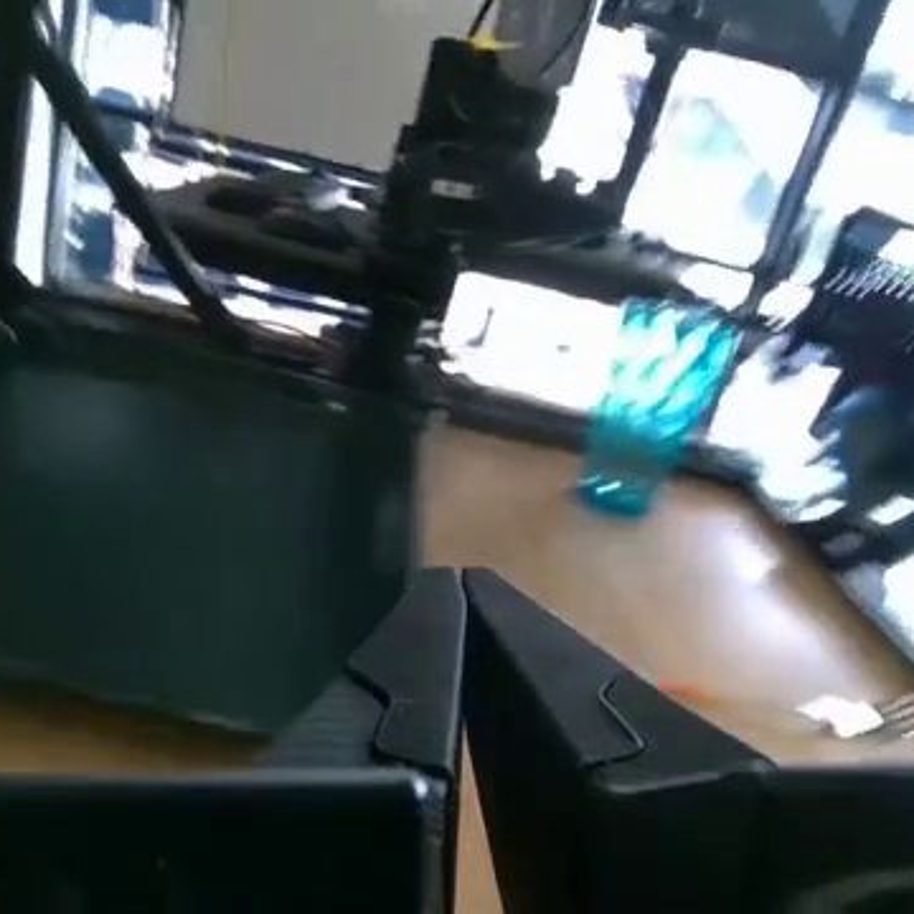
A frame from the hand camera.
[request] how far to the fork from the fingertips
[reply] ~44.5 cm
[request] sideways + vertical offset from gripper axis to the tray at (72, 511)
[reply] 18.7 cm to the left, then 13.2 cm down
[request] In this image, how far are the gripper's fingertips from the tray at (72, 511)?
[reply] ~39.4 cm
